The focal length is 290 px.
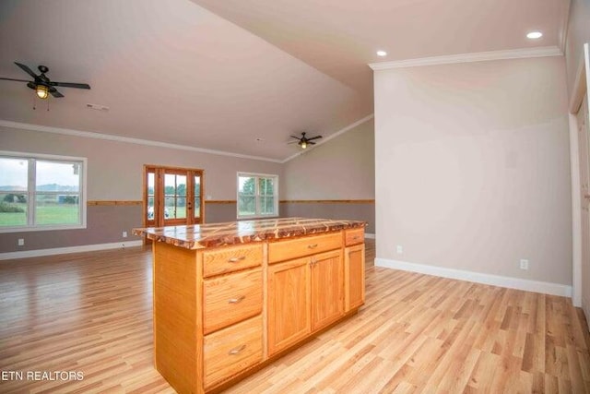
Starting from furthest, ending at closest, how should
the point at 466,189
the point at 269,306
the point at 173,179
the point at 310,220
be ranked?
the point at 173,179, the point at 466,189, the point at 310,220, the point at 269,306

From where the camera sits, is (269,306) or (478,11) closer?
(269,306)

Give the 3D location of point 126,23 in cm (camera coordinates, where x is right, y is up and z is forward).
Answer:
(-207, 213, 358)

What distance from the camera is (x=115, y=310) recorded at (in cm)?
287

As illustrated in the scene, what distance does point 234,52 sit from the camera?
14.4ft

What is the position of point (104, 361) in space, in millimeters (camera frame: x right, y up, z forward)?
(-1294, -1115, 1979)

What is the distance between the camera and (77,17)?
336cm

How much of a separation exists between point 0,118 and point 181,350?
603cm

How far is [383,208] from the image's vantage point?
456cm

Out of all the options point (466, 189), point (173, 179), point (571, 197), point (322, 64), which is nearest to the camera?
point (571, 197)

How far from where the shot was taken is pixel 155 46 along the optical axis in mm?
4004

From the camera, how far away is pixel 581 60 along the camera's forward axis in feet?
6.61

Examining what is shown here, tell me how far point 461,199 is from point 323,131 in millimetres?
5020

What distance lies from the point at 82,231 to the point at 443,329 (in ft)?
21.7

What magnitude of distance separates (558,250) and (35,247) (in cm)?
809

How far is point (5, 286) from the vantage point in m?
3.63

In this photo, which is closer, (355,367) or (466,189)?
(355,367)

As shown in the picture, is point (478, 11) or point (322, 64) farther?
point (322, 64)

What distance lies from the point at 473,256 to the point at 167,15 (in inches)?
194

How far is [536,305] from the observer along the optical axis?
297 centimetres

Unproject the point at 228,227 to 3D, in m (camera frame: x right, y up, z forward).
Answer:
(-0.49, -0.22, 2.12)

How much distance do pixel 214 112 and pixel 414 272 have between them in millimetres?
4828

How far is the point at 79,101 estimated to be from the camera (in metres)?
4.90
